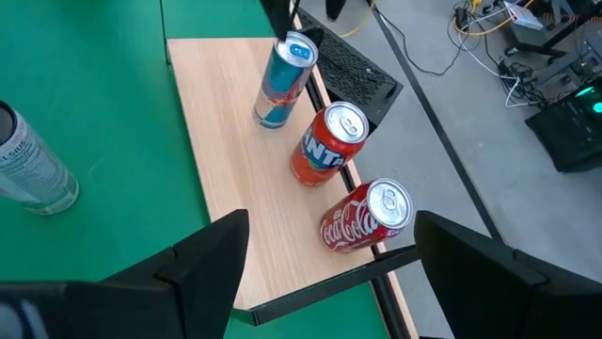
depth order the surface at 469,206 vs the surface at 480,35 - farther: the surface at 480,35
depth order the surface at 337,155 vs the surface at 126,20 - farther: the surface at 126,20
depth order the surface at 275,251 vs the surface at 530,105 - farther: the surface at 530,105
